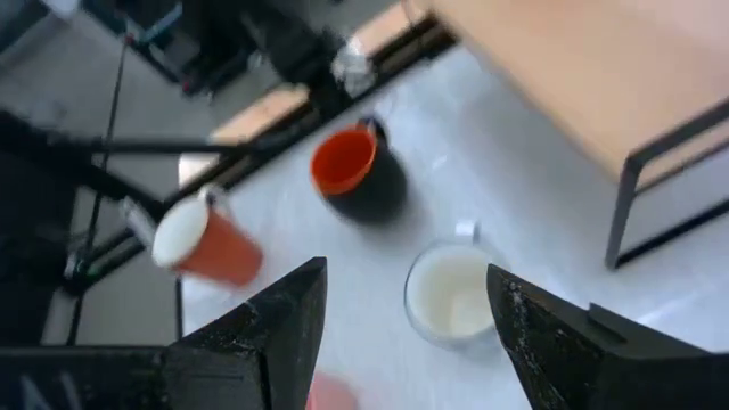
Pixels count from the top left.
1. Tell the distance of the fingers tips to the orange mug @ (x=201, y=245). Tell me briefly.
Around 38.8 cm to the orange mug @ (x=201, y=245).
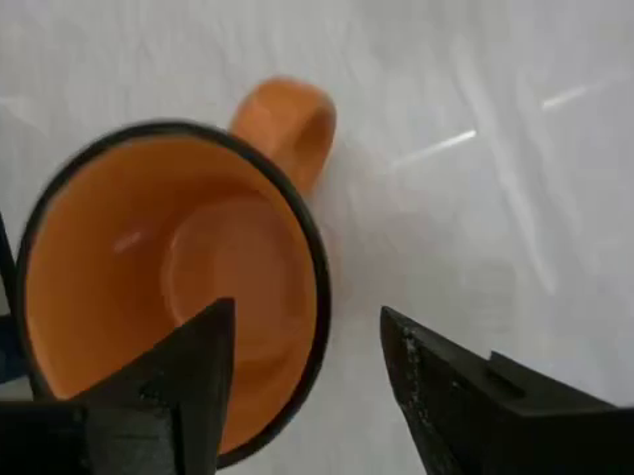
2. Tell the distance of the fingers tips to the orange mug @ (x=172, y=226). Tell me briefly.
Around 11.9 cm to the orange mug.
